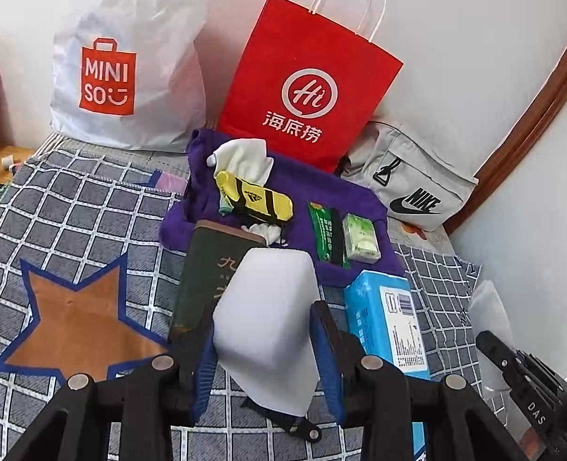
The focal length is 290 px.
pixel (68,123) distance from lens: 32.4 cm
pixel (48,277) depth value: 22.1 cm
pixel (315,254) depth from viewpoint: 41.2 cm
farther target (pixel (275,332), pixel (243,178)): Pixel (243,178)
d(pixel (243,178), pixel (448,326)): 44.1 cm
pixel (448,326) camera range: 44.8 cm
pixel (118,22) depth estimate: 21.3 cm
